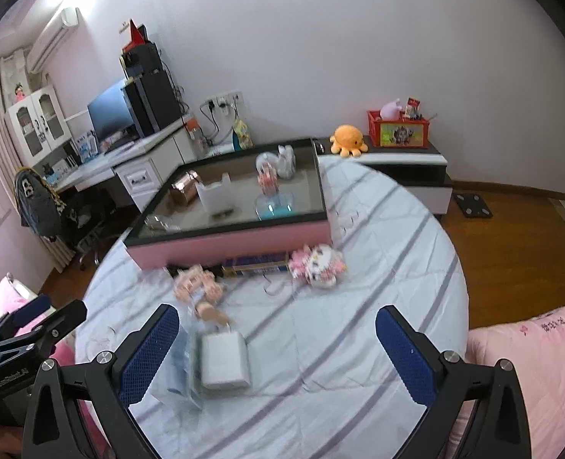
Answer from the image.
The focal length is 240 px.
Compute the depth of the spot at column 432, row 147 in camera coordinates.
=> Approximately 107.5cm.
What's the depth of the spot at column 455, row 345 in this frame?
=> About 15.1cm from the camera.
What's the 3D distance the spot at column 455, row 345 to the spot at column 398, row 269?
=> The distance is about 10.4cm.
